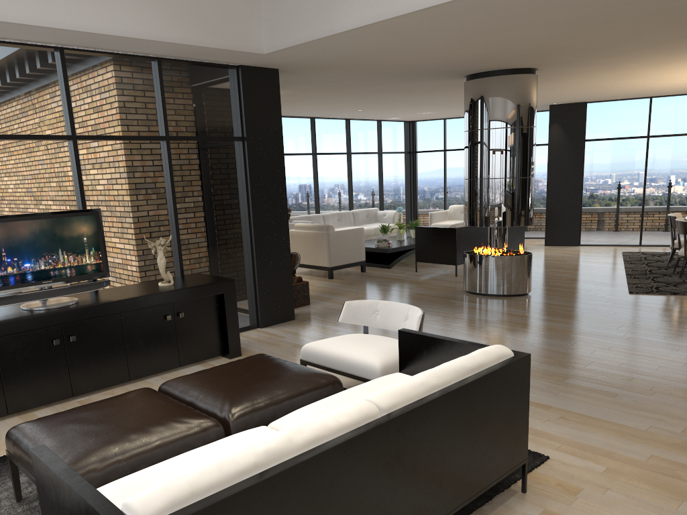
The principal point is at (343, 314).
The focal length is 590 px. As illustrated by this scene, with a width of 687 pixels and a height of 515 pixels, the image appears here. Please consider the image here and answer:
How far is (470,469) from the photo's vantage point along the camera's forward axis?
8.63 feet

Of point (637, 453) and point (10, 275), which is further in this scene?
point (10, 275)

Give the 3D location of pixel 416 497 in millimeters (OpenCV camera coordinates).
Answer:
(294, 736, 2373)

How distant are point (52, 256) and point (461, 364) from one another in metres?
3.46

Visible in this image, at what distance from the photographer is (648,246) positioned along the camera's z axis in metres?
11.4

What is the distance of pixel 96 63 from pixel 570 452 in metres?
4.82

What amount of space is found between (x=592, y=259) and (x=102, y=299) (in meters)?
8.31

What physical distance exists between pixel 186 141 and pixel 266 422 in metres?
3.56

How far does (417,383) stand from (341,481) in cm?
56

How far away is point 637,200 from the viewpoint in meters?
11.3

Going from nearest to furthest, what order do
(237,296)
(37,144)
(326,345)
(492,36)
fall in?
1. (326,345)
2. (37,144)
3. (492,36)
4. (237,296)

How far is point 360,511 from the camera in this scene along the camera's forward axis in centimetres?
214

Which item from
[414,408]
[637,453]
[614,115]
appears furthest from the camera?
[614,115]

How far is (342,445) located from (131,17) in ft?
13.4

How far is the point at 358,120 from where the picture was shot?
501 inches

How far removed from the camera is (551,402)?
4.19 m

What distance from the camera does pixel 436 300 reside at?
7551 millimetres

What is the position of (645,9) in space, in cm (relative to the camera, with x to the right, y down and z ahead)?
(227, -229, 445)

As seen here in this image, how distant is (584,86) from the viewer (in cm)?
885

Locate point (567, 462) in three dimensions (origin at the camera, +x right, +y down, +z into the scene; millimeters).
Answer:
(1261, 835, 3337)

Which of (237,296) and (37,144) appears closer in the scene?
(37,144)

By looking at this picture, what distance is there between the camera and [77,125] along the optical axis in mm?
5032

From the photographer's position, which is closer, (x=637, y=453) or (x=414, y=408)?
(x=414, y=408)
